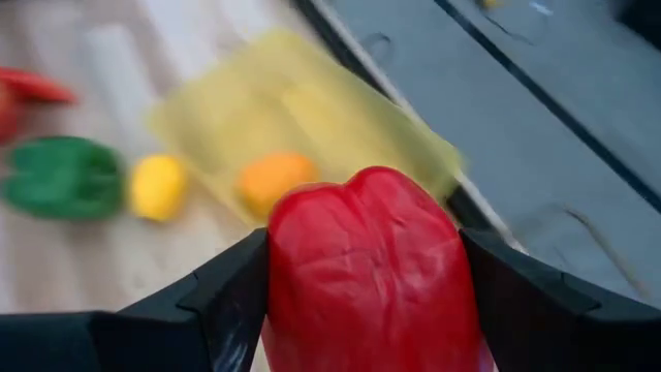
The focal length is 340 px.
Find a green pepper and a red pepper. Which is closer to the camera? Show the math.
Green pepper: pixel (63, 185), depth ≈ 27.2 cm
Red pepper: pixel (373, 310), depth ≈ 8.3 cm
Comparison: 8.3 < 27.2
Closer: red pepper
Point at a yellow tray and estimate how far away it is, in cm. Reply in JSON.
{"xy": [279, 101], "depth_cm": 41.2}
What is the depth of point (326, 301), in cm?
8.4
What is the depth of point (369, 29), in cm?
172.9
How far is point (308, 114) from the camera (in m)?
0.41
